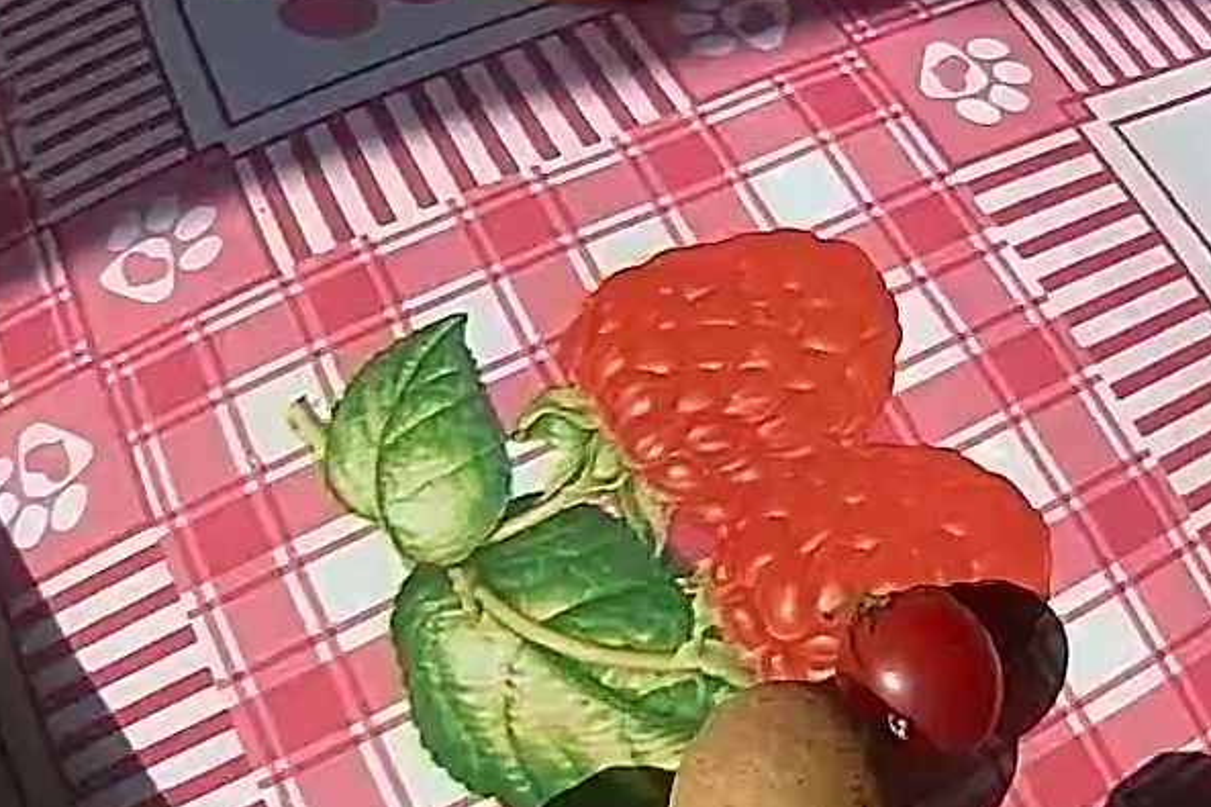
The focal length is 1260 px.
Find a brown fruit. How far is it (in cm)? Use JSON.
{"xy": [774, 799], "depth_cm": 12.8}
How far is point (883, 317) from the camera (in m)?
0.17
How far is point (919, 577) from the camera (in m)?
0.16
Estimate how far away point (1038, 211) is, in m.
0.18
